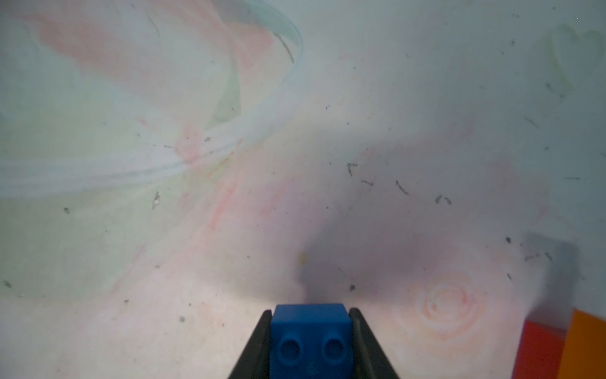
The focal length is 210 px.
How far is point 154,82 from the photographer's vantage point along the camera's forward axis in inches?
4.34

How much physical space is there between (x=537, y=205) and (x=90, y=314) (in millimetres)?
249

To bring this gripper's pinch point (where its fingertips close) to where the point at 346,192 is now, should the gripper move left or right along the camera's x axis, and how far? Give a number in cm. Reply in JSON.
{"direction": "right", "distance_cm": 2.1}

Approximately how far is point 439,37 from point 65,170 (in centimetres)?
20.8

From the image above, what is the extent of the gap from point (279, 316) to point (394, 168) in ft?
0.29

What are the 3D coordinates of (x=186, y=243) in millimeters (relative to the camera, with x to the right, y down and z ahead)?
(-63, 23, 112)

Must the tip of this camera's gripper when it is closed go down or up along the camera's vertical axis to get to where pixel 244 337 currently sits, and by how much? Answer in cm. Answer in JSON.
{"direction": "down", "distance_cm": 2.0}

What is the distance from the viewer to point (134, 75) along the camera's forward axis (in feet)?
0.36

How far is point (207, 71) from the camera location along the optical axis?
11.1cm

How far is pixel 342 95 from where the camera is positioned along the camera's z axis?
0.12 metres

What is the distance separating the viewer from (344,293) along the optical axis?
0.12 meters

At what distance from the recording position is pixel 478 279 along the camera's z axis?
119mm

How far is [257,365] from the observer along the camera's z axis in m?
0.07

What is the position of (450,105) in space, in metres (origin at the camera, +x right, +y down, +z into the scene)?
(0.080, -0.047, 0.117)

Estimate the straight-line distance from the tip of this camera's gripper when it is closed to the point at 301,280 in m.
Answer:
0.02

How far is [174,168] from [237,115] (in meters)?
0.04

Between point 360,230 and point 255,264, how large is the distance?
0.06 meters

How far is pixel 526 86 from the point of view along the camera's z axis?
119 millimetres

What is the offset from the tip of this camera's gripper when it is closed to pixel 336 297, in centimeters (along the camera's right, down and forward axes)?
(1.6, 0.0, 2.1)

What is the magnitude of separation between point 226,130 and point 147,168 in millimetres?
45

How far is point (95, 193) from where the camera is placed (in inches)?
4.33

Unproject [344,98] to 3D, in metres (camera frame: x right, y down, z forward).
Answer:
(0.021, -0.049, 0.115)
